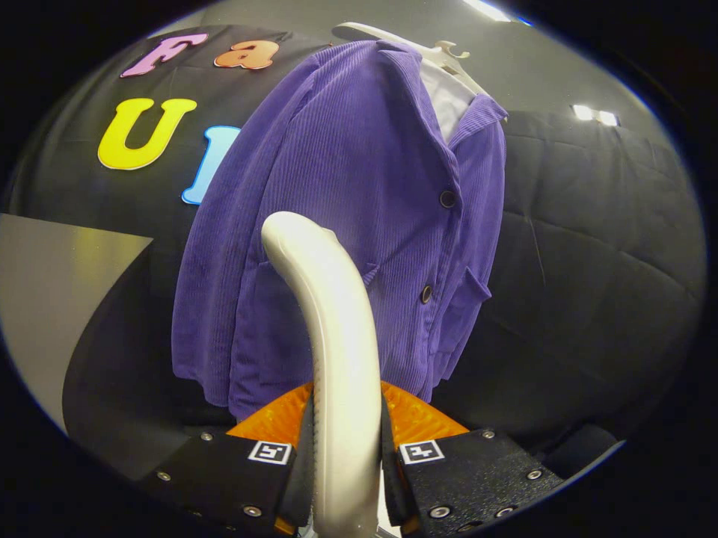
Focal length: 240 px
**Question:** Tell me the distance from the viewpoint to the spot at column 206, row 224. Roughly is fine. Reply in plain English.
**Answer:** Looks like 204 millimetres.

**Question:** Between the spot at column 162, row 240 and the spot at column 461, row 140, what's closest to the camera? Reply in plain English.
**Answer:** That's the spot at column 461, row 140.

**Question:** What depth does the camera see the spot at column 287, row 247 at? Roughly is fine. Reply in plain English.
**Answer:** 129 millimetres.

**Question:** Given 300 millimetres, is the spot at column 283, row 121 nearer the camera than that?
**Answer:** yes

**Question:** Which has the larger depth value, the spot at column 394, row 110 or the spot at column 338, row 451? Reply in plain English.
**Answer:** I think the spot at column 394, row 110.

